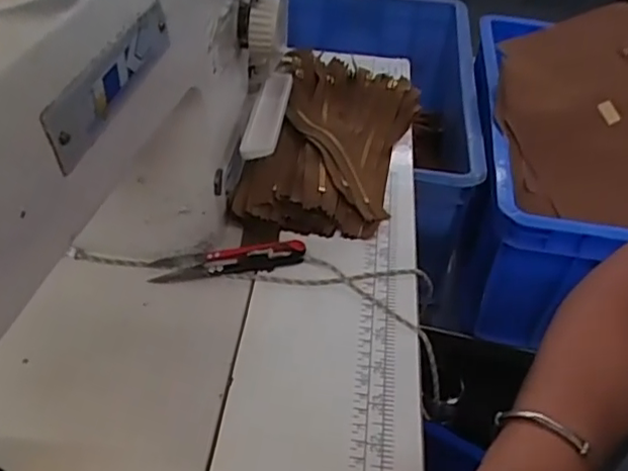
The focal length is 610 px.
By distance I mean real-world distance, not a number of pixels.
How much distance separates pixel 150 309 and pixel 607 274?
30.6cm

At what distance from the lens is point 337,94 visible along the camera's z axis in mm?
558

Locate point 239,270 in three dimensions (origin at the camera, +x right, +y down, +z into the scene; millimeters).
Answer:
(-51, 24, 419)

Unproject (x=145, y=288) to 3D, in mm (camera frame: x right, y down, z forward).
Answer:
(-112, 35, 407)

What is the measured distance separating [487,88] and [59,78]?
688mm

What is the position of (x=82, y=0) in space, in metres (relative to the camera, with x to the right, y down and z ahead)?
(-0.082, -0.083, 0.218)

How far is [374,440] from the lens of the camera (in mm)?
336

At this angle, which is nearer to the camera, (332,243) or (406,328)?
(406,328)

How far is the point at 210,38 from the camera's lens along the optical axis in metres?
0.35

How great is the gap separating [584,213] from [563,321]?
0.40m

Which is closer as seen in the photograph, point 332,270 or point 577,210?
point 332,270

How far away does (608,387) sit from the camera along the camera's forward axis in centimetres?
37.0

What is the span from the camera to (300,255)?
0.43 meters

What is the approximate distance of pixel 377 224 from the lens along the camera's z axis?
0.47m

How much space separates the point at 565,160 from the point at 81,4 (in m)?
0.60

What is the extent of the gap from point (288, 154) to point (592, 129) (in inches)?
15.38

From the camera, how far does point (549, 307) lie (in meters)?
0.67

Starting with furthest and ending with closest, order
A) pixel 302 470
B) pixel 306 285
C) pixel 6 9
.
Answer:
1. pixel 306 285
2. pixel 302 470
3. pixel 6 9

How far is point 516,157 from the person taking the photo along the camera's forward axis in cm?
69.3

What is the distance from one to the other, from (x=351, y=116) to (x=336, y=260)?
169 millimetres

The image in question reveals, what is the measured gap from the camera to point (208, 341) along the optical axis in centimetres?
38.3

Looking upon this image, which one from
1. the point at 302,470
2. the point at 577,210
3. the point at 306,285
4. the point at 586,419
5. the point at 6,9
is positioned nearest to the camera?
the point at 6,9

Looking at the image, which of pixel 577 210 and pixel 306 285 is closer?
pixel 306 285
